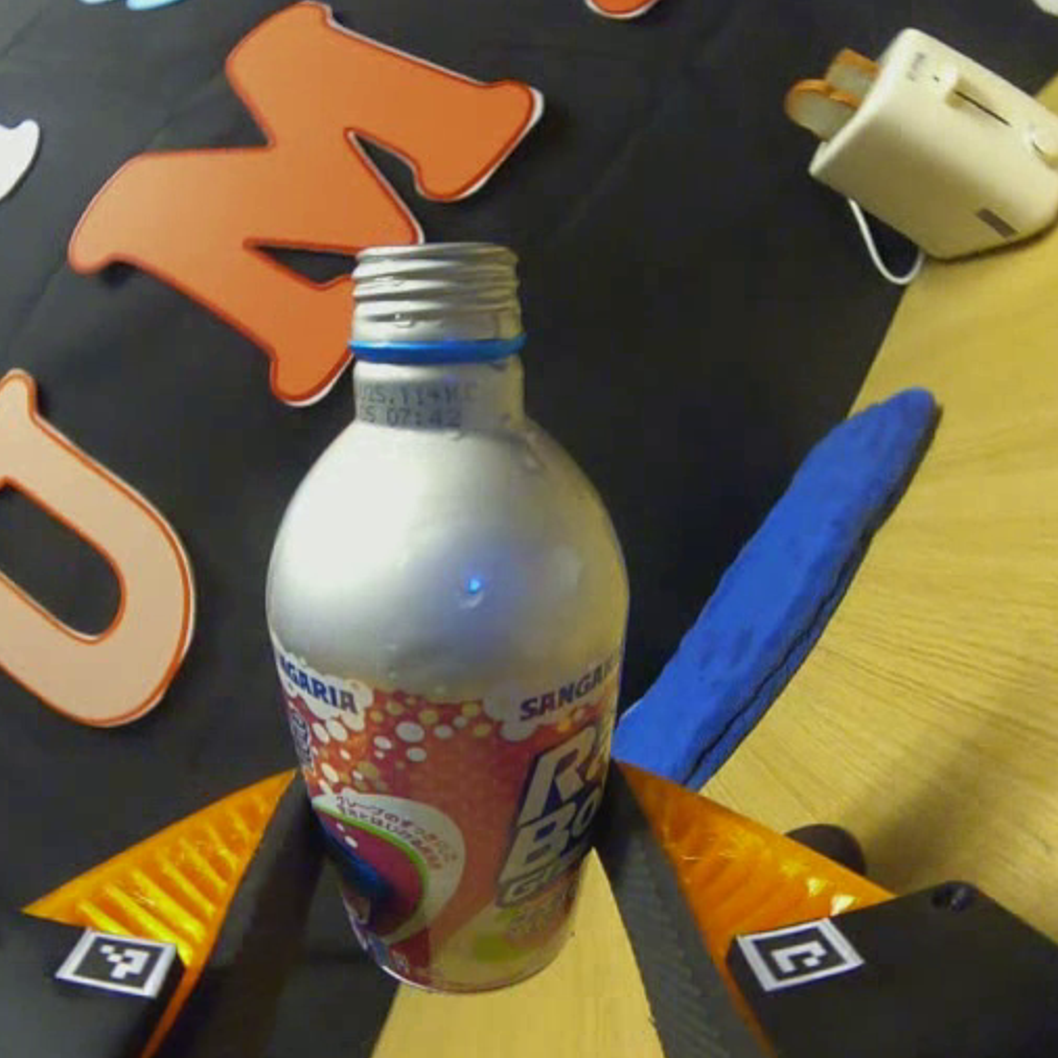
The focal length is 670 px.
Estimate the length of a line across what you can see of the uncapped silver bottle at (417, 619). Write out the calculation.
Real size: about 5.3 cm
Edges: (268, 619), (626, 619)
Size in the image = 626 - 268 = 358 px
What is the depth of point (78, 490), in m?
0.56
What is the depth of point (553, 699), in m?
0.09
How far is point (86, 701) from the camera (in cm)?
55.9
